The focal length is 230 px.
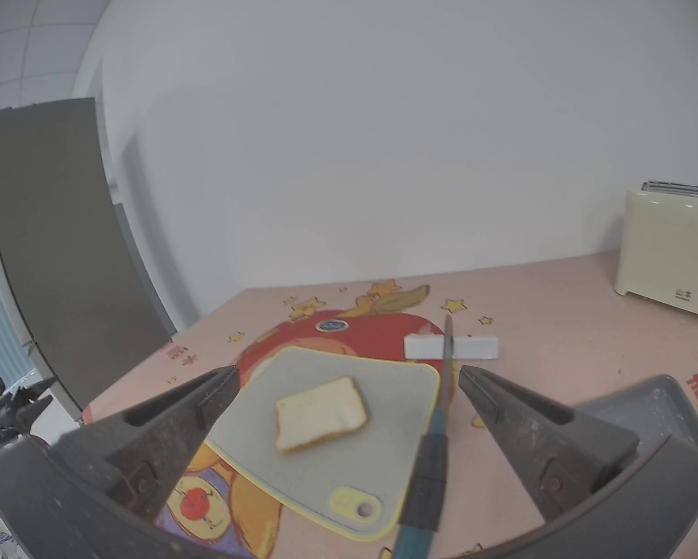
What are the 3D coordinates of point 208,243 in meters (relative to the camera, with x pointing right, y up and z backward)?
(-0.496, 0.120, -0.736)

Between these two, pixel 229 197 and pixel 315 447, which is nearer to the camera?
pixel 315 447

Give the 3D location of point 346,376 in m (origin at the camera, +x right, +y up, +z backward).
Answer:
(-0.003, -0.122, -0.281)

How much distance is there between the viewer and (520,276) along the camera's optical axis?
37.7 centimetres

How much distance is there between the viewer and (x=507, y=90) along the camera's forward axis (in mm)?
278

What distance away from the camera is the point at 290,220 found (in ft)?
1.869

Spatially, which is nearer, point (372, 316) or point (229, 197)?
point (372, 316)

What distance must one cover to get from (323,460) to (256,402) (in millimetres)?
134

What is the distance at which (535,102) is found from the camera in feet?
0.881

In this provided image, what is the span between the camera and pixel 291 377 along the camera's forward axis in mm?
318

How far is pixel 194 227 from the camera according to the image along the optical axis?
2.414ft

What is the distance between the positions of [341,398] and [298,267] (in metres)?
0.429

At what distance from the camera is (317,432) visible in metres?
0.217

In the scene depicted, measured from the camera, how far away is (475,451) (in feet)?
0.538

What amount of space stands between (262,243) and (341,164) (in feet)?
1.083

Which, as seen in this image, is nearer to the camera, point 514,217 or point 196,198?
point 514,217

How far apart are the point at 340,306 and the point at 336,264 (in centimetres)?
13.5

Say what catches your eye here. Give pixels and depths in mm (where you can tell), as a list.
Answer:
- bread [320,413]: 240 mm
- toaster [687,254]
- grey dish [655,410]
